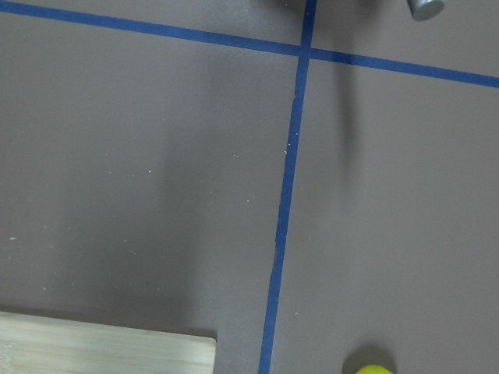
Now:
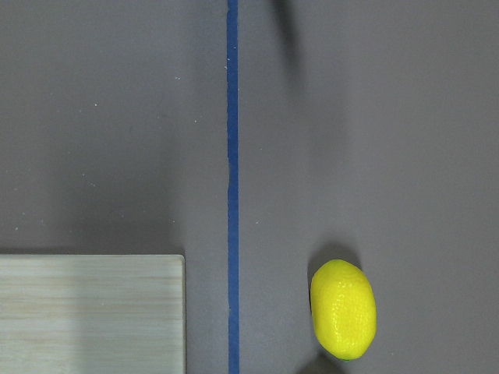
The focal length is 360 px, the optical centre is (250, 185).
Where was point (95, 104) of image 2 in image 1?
[149, 171]
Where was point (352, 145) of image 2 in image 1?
[401, 245]
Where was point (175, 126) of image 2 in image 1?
[226, 203]
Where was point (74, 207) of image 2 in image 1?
[109, 273]
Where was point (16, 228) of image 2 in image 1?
[44, 288]
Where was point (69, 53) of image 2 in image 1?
[131, 117]
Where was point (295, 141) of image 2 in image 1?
[345, 234]
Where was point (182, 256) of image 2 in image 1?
[214, 341]
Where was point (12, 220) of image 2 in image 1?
[41, 278]
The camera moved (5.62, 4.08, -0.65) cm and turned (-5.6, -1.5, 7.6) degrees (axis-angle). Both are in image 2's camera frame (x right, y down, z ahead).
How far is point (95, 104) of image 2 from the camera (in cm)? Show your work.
In image 1: (149, 171)
Lens distortion: small
Corrected for the turn = (149, 171) rotated by (5.6, 1.5, -7.6) degrees = (155, 149)
Parallax in x = 155 - 95 = 60 px
Pixels from centre = 155 - 250 = -95 px
Depth = (focal length * move right - pixels from centre * move ahead) / parallax = (360 * 5.62 - (-95) * (-0.65)) / 60 = (2023.2 - 61.75) / 60 = 1961.45 / 60 = 32.7 cm
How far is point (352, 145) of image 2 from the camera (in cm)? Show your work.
In image 1: (401, 245)
Lens distortion: small
Corrected for the turn = (401, 245) rotated by (5.6, 1.5, -7.6) degrees = (415, 189)
Parallax in x = 415 - 352 = 63 px
Pixels from centre = 415 - 250 = 165 px
Depth = (focal length * move right - pixels from centre * move ahead) / parallax = (360 * 5.62 - 165 * (-0.65)) / 63 = (2023.2 - (-107.25)) / 63 = 2130.45 / 63 = 33.8 cm
